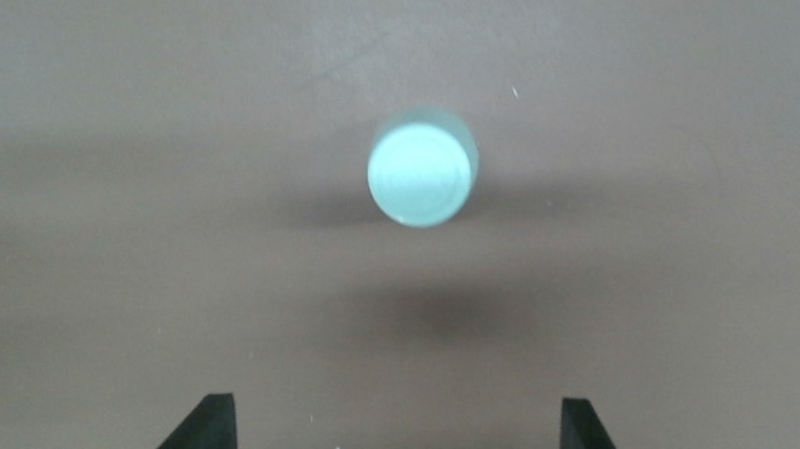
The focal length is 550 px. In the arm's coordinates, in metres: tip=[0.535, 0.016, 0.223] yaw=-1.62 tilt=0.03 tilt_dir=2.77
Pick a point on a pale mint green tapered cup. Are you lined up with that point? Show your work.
Pale mint green tapered cup: at (422, 168)
Spot straight below the gripper: (424, 247)
Error right in the image ≈ 0.002 m
Error up in the image ≈ 0.061 m
Image right, in the arm's axes = (cos(yaw), sin(yaw)) = (cos(-1.62), sin(-1.62)) = (-0.049, -0.999)
Image up, in the arm's axes = (-sin(yaw), cos(yaw)) = (0.999, -0.049)
Move = error right × image right + error up × image up = 0.002 × (-0.049, -0.999) + 0.061 × (0.999, -0.049) = (0.061, -0.005) m
Target = tip + move = (0.535, 0.016) + (0.061, -0.005) = (0.596, 0.011) m
Distance to move = √(0.061² + (-0.005)²) = 0.061 m
Lined up (within 0.02 m)? 0.061 ≥ 0.02, so no
